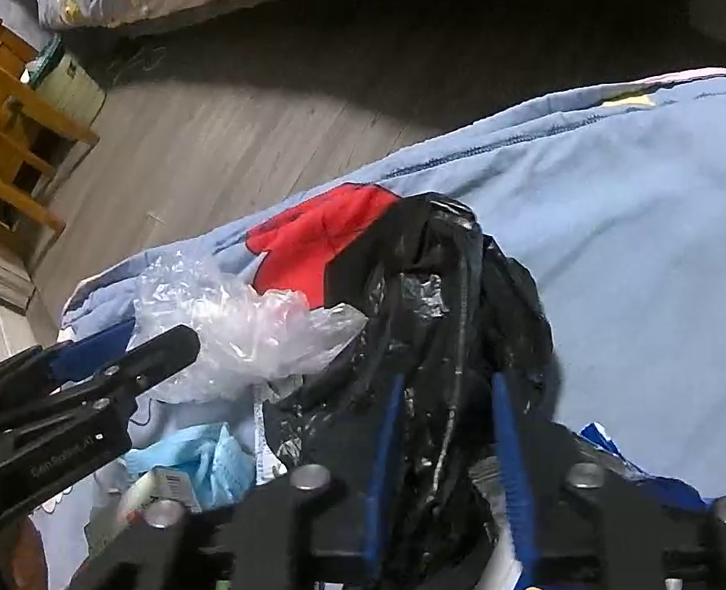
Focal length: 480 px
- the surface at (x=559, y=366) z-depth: 17 cm.
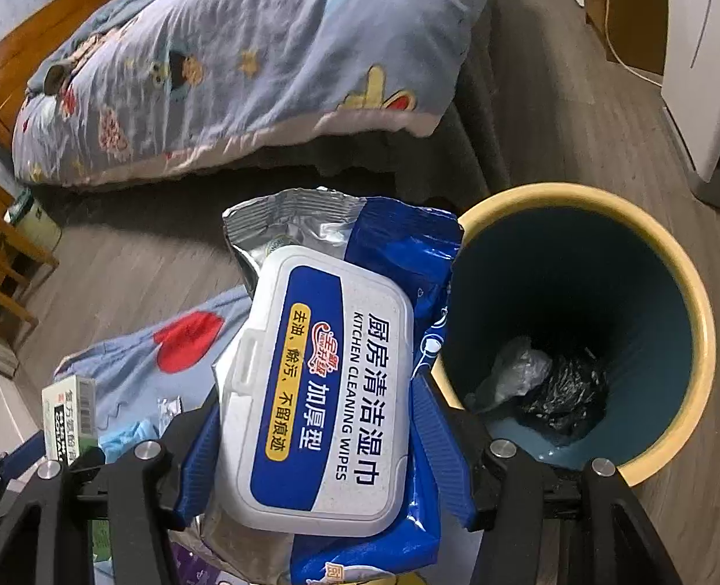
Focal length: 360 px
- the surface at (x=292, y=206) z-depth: 13 cm.
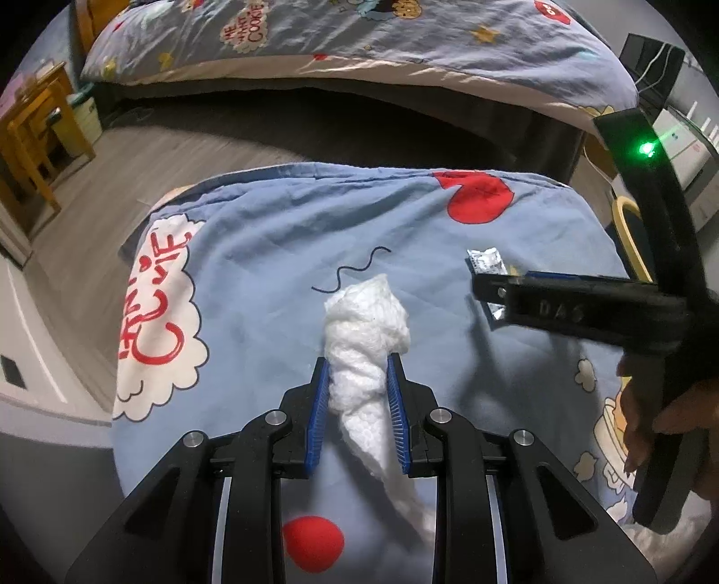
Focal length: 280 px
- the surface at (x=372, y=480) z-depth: 13 cm.
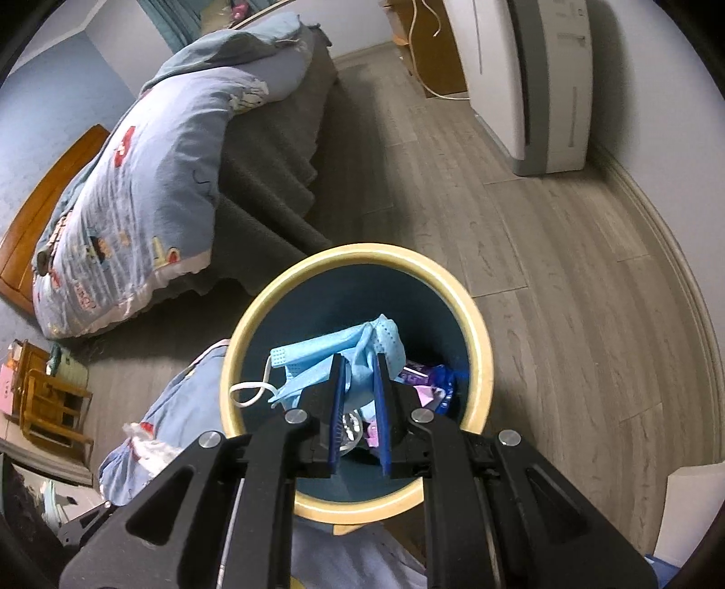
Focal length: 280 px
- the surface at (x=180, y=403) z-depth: 30 cm.
